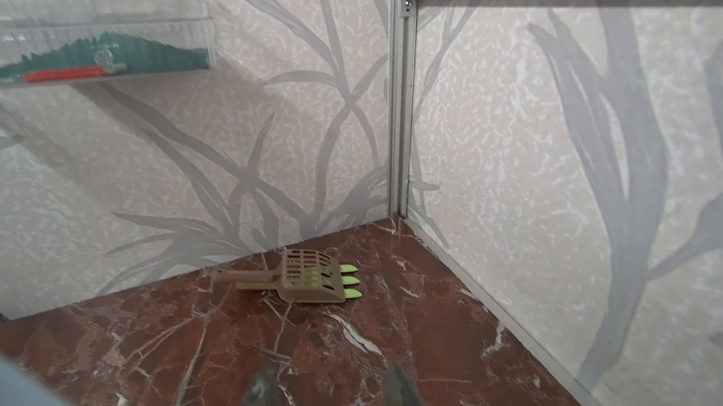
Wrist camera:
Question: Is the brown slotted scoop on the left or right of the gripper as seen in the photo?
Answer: Relative to the gripper, the brown slotted scoop is on the left.

